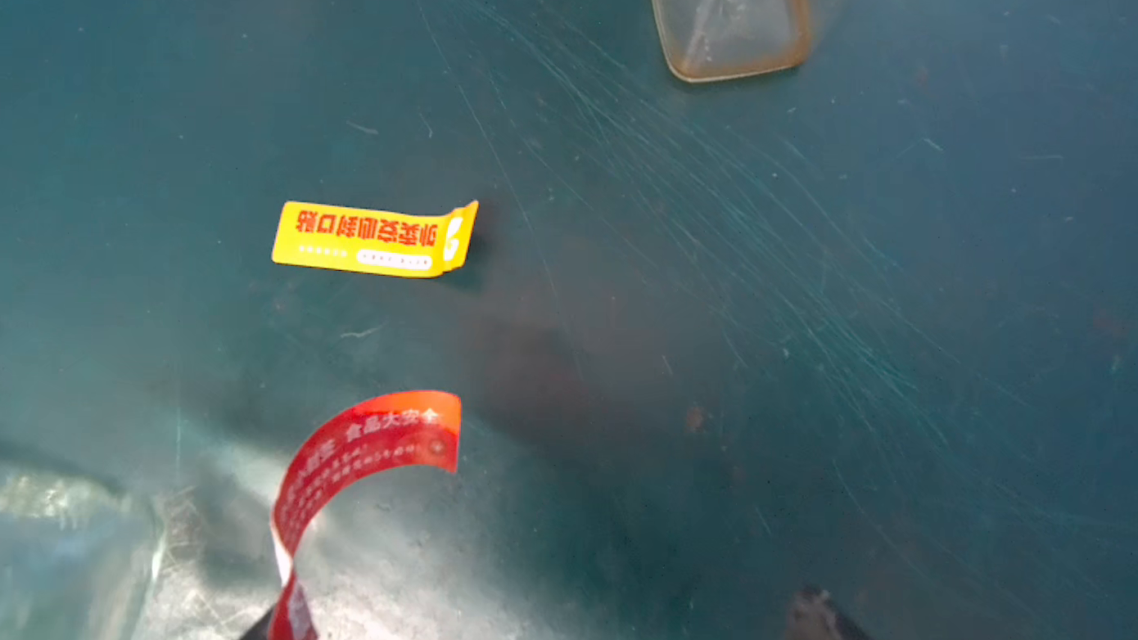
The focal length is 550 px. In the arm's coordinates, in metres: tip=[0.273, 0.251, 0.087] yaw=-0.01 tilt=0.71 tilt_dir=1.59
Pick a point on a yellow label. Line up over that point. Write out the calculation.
Yellow label: at (375, 241)
Going straight down, the gripper lands at: (544, 562)
Offset right in the picture ≈ -0.060 m
Offset up in the picture ≈ 0.098 m
Picture right, in the arm's axes = (cos(yaw), sin(yaw)) = (cos(-0.01), sin(-0.01)) = (1.000, -0.010)
Picture up, in the arm's axes = (-sin(yaw), cos(yaw)) = (0.010, 1.000)
Move = offset right * picture right + offset up * picture up = -0.060 * (1.000, -0.010) + 0.098 * (0.010, 1.000) = (-0.059, 0.099) m
Target = tip + move = (0.273, 0.251) + (-0.059, 0.099) = (0.214, 0.350) m
Length of the move = sqrt((-0.059)^2 + 0.099^2) = 0.115 m
Lined up already (within 0.02 m)? 0.115 >= 0.02, so no
